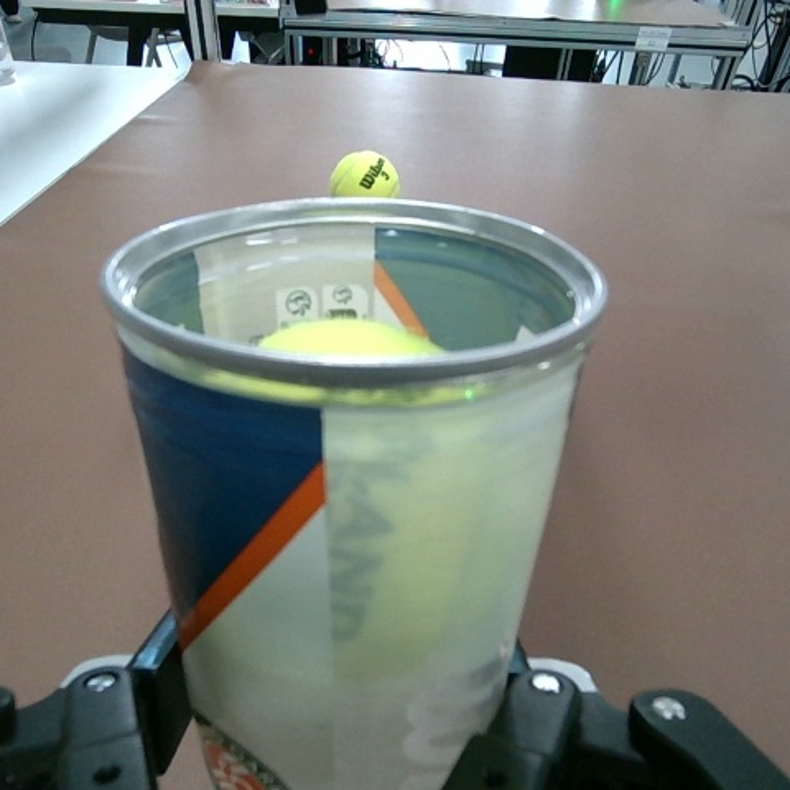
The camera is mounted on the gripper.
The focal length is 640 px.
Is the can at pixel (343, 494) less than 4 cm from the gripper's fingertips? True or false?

false

